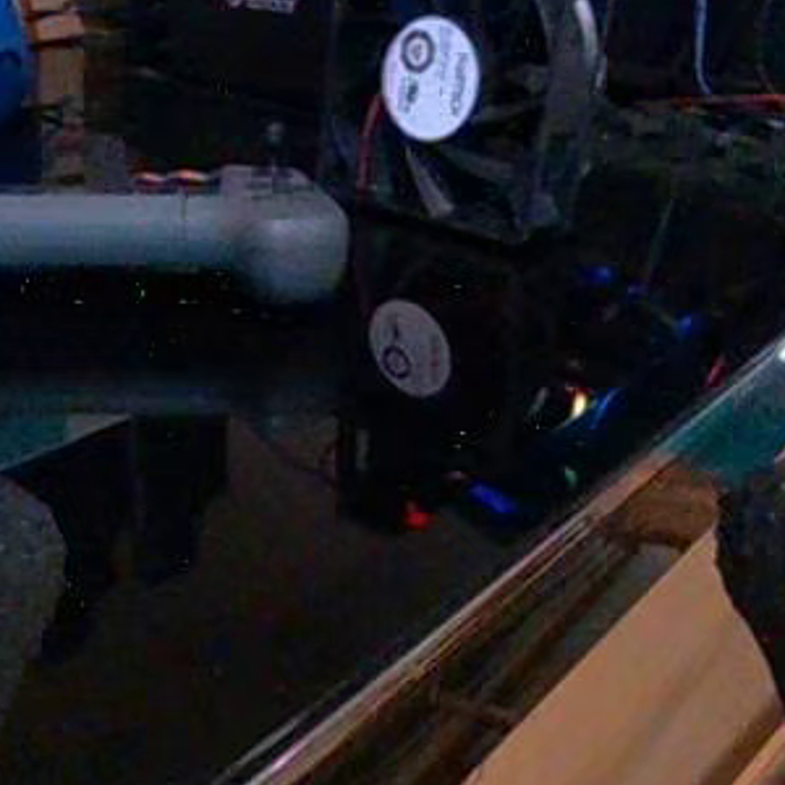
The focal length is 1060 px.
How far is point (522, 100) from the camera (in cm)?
41.1
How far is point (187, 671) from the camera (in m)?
0.210
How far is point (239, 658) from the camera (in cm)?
21.4
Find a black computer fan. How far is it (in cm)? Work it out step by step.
Location: (467, 108)
Edge pixels: (331, 77), (595, 92)
Apparent size = √((595 − 331)² + (92 − 77)²) = 264 px
Physical size ≈ 11.2 cm
Depth = focal length × physical size ÷ apparent size = 1060 × 11.2 ÷ 264 = 45.0 cm
